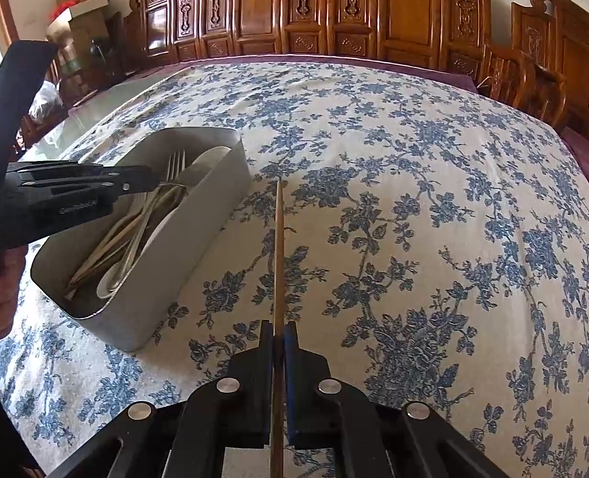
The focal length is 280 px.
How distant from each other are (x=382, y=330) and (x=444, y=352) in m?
0.05

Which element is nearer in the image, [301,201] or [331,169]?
[301,201]

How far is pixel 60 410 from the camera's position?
0.13 m

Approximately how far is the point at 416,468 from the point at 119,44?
2.25 m

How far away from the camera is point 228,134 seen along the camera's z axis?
254mm

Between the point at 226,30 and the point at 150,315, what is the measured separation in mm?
1529

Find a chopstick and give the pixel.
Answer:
[278,245]

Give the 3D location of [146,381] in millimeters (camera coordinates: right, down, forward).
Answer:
(-98, 94, 152)

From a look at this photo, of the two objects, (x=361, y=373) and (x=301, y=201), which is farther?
(x=301, y=201)

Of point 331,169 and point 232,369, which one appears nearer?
point 232,369

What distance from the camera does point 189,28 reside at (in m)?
1.19

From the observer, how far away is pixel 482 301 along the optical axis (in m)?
0.17

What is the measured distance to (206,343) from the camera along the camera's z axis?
0.17 metres

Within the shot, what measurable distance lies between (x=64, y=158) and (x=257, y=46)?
113.4 centimetres

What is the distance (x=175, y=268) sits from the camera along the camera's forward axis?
0.611 ft

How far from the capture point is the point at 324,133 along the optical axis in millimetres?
331

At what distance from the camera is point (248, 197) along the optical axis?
0.26m

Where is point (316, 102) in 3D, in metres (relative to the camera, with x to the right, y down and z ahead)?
(0.036, -0.210, 0.401)
